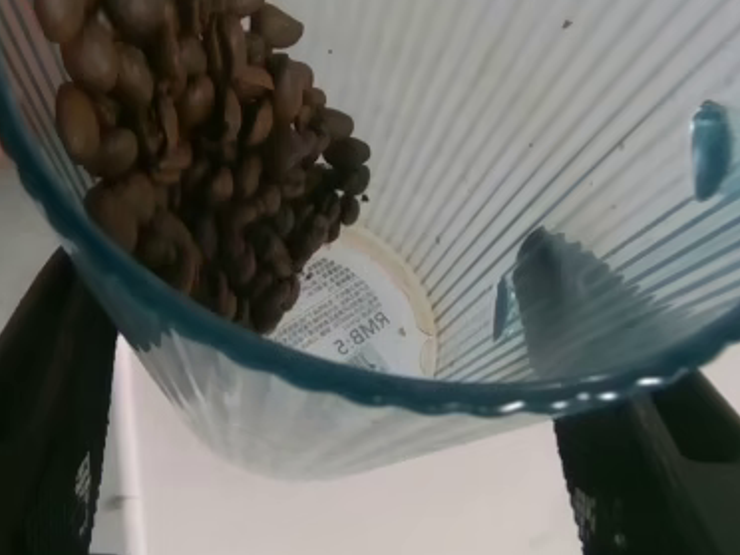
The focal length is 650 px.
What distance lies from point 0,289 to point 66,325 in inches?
6.87

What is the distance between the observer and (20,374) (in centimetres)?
8.0

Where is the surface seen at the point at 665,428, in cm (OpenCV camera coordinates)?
(3.7, 1.9, 8.9)

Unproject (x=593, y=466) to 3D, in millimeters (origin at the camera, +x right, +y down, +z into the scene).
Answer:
(32, 28, 100)

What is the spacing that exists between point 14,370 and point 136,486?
1.190 ft

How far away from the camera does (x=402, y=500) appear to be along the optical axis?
0.368 m

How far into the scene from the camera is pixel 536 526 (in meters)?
0.360

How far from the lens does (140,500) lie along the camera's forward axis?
409mm

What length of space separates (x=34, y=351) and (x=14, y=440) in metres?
0.015

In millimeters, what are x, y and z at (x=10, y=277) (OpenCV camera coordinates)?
(-141, 0, 236)

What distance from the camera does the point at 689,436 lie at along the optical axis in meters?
0.089

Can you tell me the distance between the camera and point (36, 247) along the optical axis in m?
0.249

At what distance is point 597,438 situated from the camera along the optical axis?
0.100 meters

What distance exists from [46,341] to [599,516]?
8.3cm

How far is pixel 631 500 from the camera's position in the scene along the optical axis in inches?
3.55

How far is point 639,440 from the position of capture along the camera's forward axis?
0.290 feet
